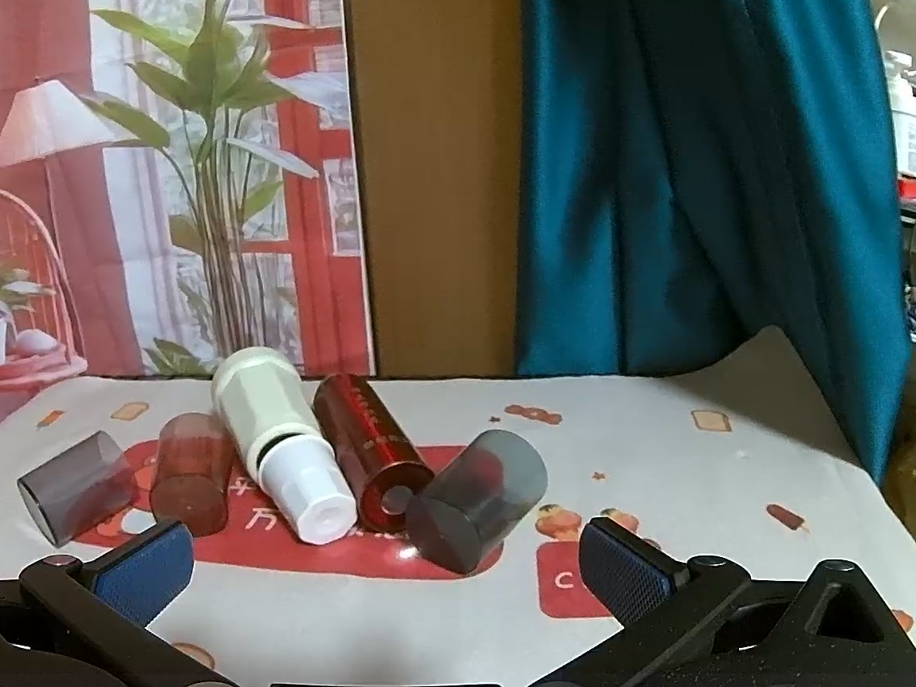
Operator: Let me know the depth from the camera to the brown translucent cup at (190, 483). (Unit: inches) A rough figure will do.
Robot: About 17 in.
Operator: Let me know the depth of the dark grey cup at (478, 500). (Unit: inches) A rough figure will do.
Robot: About 15 in.
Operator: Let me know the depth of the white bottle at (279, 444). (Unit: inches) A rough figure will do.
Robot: About 18 in.
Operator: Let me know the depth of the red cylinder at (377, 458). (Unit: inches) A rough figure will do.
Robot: About 18 in.
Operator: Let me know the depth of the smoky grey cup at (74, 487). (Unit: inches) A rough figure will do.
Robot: About 17 in.
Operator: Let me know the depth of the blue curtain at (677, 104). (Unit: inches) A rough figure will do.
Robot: About 18 in.
